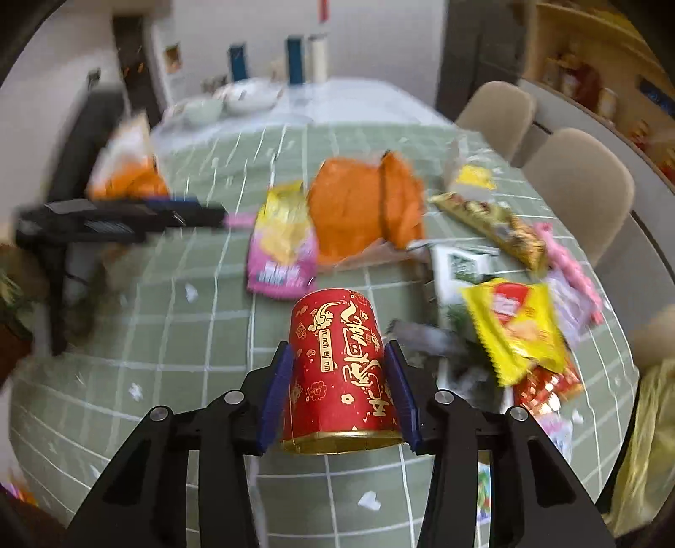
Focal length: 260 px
> I want to know how far the surface at 262,298 is from the camera.
(A) 0.09 m
(B) 0.06 m
(C) 0.14 m
(D) 0.22 m
(D)
> Camera-wise, the surface at 319,301 or the surface at 182,153, which is closer?
(A) the surface at 182,153
(B) the surface at 319,301
(B)
> The surface at 549,346 is how far from the camera?
(A) 0.09 m
(B) 0.14 m
(B)
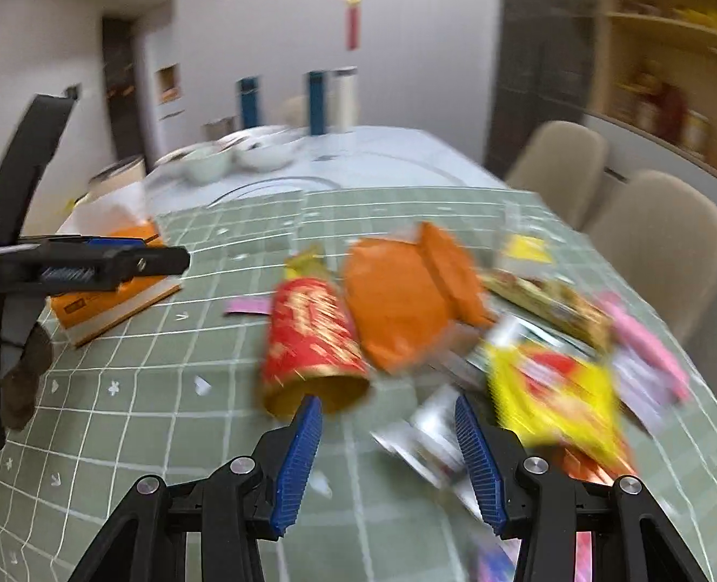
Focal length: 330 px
> I want to know how far the surface at 389,56 is from the camera.
(A) 0.37 m
(B) 0.75 m
(C) 1.53 m
(D) 0.18 m
(C)
> Camera-wise, the surface at 521,193 or the surface at 456,75, which is closer?
(A) the surface at 521,193
(B) the surface at 456,75
(A)
> The surface at 202,308 is how far from the camera?
(A) 0.61 m
(B) 0.32 m
(B)
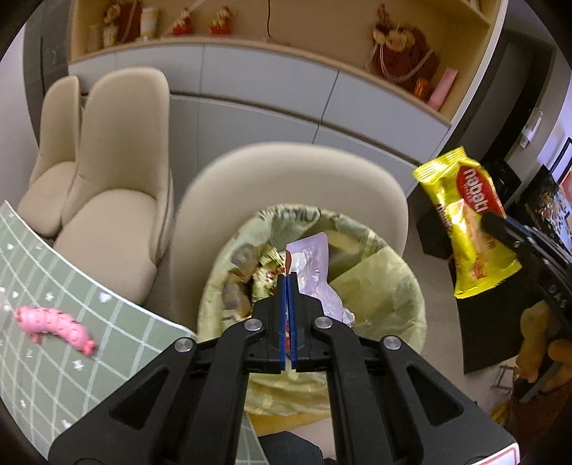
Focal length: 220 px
> I want to know how far the surface at 193,53 is from the camera.
(A) 0.48 m
(B) 1.19 m
(C) 0.76 m
(D) 0.31 m
(A)
> Camera-wise, the surface at 376,91 or the surface at 289,284, which is closer?
(A) the surface at 289,284
(B) the surface at 376,91
(A)
> The surface at 361,285 is how far from the camera?
(A) 0.27 m
(B) 0.40 m
(C) 0.57 m
(A)
